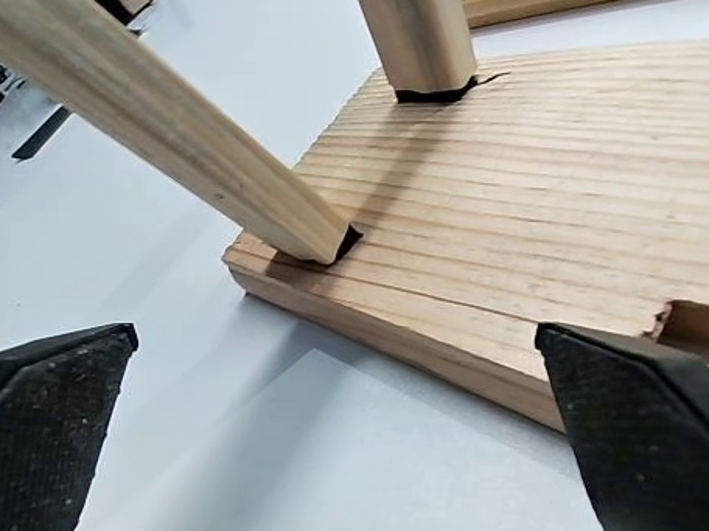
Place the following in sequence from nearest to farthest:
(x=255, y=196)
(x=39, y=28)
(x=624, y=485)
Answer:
(x=624, y=485)
(x=39, y=28)
(x=255, y=196)

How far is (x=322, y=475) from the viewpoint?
150 mm

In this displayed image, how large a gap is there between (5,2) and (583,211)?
15.4cm

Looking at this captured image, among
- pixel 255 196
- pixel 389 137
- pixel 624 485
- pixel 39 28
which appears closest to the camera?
pixel 624 485

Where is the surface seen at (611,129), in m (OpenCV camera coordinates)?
(0.082, -0.043, 0.162)

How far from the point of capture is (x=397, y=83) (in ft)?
0.72

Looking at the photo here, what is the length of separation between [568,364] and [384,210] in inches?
4.25

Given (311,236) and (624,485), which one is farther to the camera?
(311,236)

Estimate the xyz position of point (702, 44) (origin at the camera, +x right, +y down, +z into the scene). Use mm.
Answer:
(115, -73, 171)

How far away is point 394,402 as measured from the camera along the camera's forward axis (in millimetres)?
157

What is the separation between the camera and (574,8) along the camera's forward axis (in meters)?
0.26

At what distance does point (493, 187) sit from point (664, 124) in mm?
51

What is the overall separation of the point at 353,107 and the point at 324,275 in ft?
0.37

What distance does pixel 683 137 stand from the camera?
0.15 m

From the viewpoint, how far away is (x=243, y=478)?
0.16 m

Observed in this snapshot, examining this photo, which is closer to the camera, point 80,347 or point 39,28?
point 80,347

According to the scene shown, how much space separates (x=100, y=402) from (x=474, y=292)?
0.10 meters

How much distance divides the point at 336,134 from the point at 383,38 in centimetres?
4.8

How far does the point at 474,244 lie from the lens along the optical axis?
0.15 meters

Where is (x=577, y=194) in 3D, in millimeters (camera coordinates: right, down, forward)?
(67, -21, 150)

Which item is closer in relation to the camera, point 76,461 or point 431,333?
point 76,461

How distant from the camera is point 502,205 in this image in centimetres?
16.0

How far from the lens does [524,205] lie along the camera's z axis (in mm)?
156
